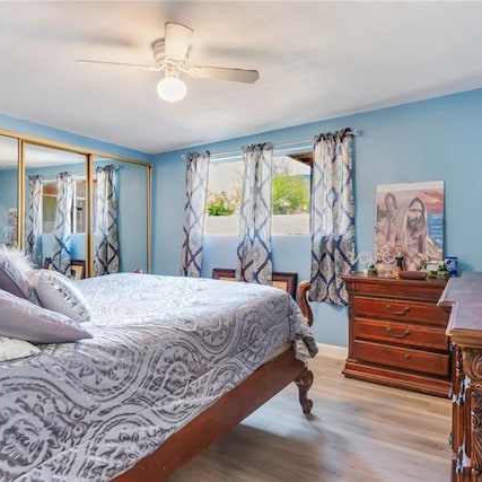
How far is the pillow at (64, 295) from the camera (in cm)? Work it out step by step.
Endpoints: (31, 281), (87, 305)
True size: about 24.8 cm
Size in the image = sqrt((87 - 31)^2 + (305 - 281)^2) = 61 px
Focal length: about 360 px
Distance from the camera = focal length * true size / size in the image = 360 * 24.8 / 61 = 146.4 cm
